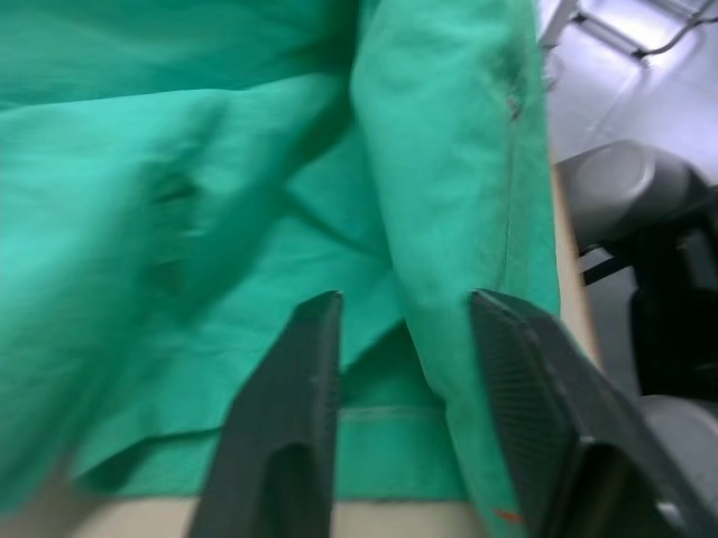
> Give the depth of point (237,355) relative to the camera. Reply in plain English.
Roughly 0.127m.
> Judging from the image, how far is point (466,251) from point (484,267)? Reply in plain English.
Looks like 0.005m.
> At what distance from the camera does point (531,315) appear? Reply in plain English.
Point (531,315) sits about 0.077m away.
